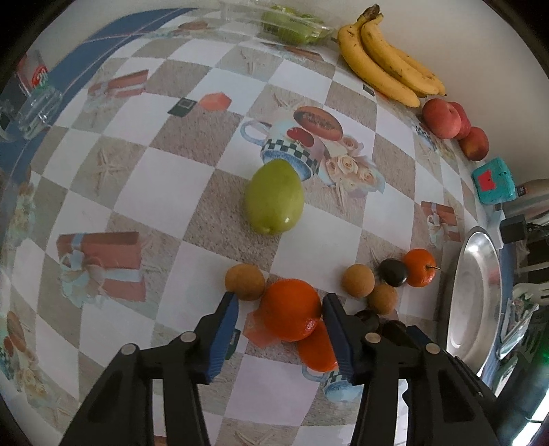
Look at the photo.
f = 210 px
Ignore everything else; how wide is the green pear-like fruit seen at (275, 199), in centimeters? Just about 3.8 cm.
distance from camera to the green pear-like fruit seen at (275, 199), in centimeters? 12.4 cm.
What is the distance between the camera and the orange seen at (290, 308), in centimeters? About 11.5 cm from the camera.
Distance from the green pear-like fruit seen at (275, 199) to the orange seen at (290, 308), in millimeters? 65 mm
